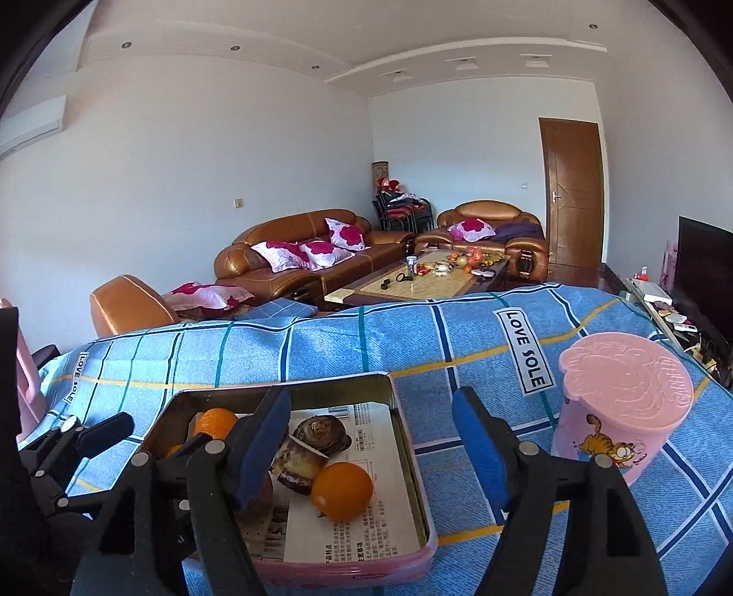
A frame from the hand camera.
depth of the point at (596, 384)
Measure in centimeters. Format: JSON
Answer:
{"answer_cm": 12}
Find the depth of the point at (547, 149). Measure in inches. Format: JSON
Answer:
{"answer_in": 108}
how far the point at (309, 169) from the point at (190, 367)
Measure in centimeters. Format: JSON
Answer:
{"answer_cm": 334}
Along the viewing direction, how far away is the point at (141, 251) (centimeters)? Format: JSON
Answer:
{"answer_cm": 165}
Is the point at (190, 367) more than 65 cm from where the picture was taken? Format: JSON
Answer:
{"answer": false}
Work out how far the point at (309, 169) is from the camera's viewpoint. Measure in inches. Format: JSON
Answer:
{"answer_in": 119}
